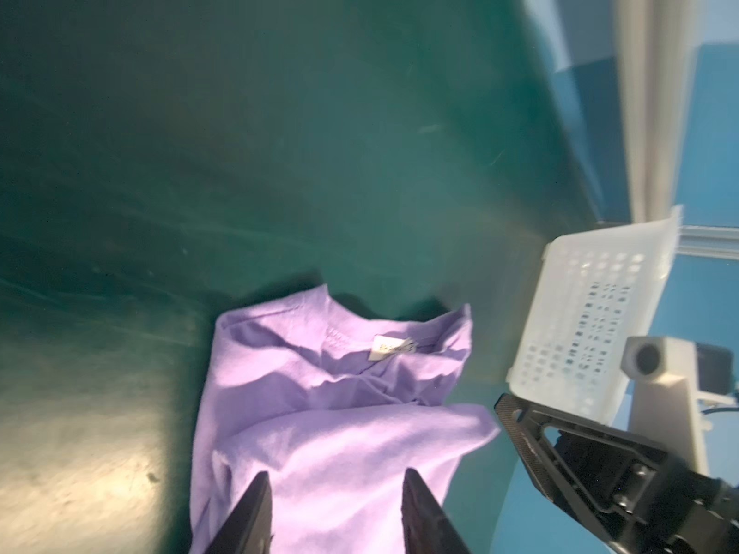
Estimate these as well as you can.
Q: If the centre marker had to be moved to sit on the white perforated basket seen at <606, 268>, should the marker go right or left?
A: right
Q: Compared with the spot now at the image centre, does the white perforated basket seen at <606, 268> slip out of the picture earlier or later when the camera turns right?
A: later
